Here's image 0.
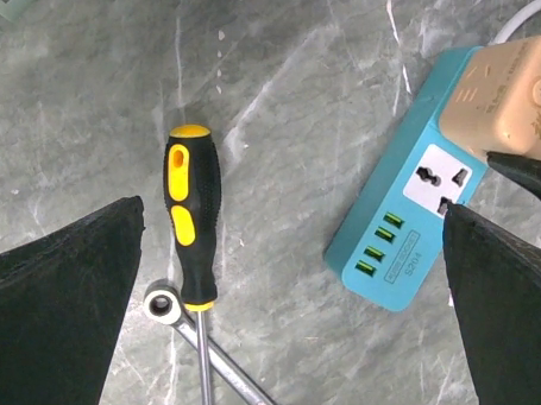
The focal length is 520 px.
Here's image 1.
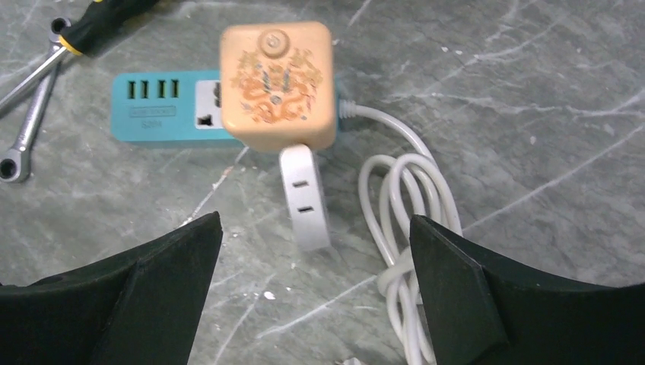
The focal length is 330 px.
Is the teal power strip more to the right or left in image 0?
right

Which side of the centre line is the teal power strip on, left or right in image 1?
left

